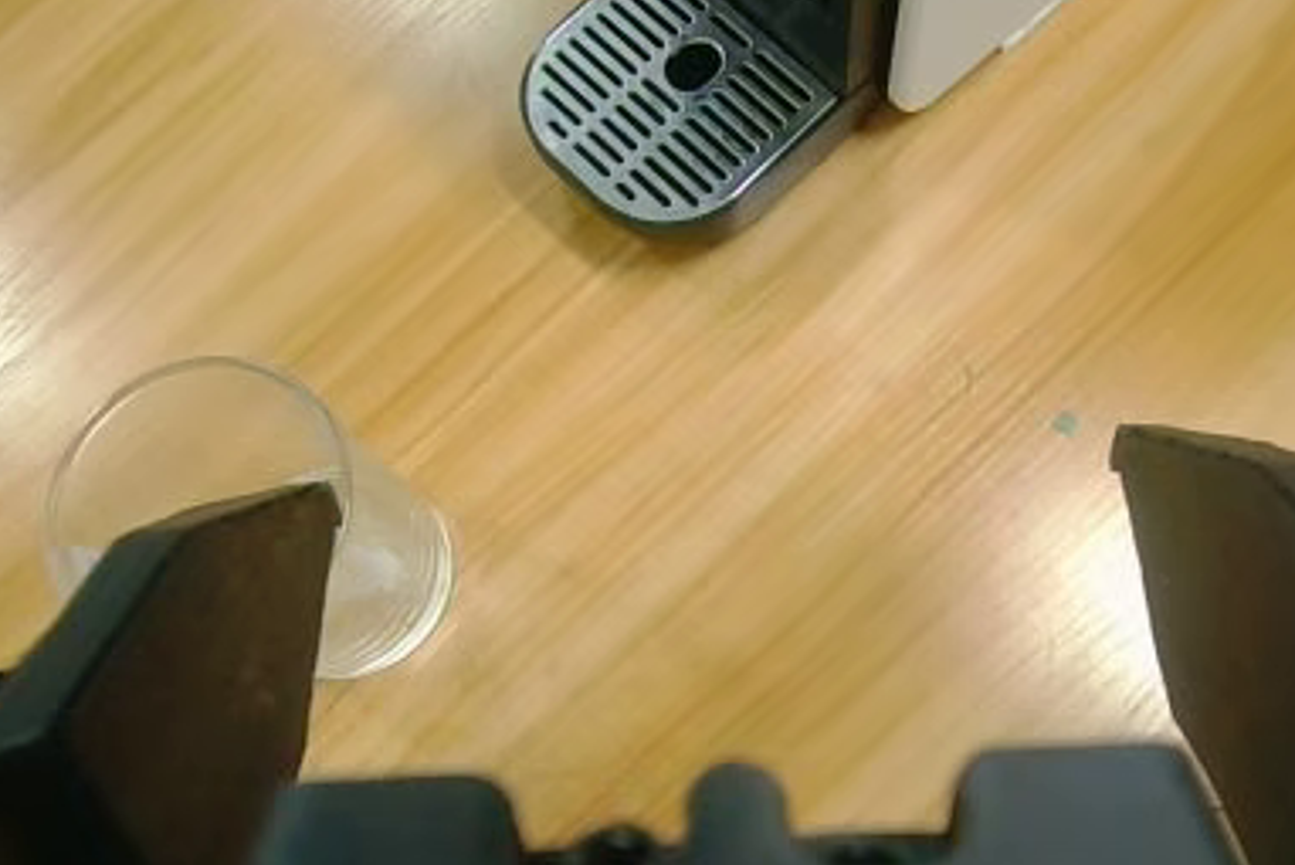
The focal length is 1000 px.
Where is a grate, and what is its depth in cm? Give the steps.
Pixel: (659, 100)
Opposite edges: (579, 185), (744, 19)
Span in the image = sqrt((744 - 579)^2 + (185 - 19)^2) = 234 px
Actual span: about 7.5 cm
Depth = focal length * actual span / span in the image = 1000 * 7.5 / 234 = 32.1 cm
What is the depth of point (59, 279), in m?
0.339
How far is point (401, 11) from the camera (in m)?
0.353
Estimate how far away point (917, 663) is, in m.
0.297
